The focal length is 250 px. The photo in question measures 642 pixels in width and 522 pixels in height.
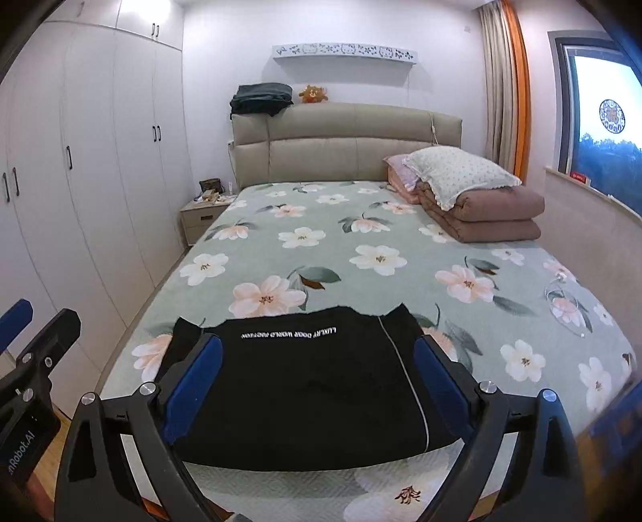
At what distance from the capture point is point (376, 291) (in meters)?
0.668

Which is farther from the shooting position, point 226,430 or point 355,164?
point 355,164

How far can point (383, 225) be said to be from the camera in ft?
3.517

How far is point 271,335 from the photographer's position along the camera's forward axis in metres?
0.411

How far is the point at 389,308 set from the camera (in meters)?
0.602

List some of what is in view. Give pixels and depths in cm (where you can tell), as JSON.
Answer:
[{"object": "floral green bedsheet", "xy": [361, 249], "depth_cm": 88.2}, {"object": "window", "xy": [602, 119]}]

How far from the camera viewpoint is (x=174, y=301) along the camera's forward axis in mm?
642

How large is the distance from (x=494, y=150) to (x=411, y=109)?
0.918m

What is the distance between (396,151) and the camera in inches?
65.97

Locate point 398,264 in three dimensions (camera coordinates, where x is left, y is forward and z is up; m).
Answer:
(-0.258, 0.790, 0.004)

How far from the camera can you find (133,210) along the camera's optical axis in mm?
1193

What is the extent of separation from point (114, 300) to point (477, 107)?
3.205 metres

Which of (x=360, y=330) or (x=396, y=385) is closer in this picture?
(x=396, y=385)

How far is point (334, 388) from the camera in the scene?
33.5cm

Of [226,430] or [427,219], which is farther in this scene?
[427,219]

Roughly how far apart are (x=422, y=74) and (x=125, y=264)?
265.9 centimetres

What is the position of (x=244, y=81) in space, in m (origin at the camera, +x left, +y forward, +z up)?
(0.639, 1.545, 1.532)

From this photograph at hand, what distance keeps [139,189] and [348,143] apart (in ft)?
5.019
